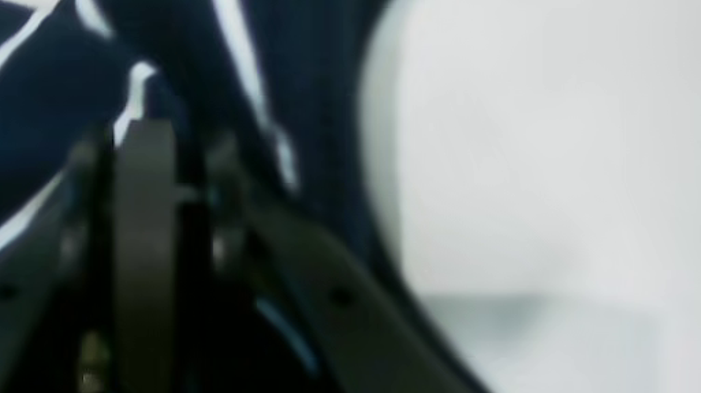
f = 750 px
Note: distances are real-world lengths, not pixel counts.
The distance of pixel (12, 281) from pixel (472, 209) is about 10 centimeters.
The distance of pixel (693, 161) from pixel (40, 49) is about 13 centimeters.
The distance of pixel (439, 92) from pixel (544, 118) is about 2 centimeters.
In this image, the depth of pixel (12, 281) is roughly 8 centimeters.
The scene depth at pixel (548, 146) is 16 centimeters.
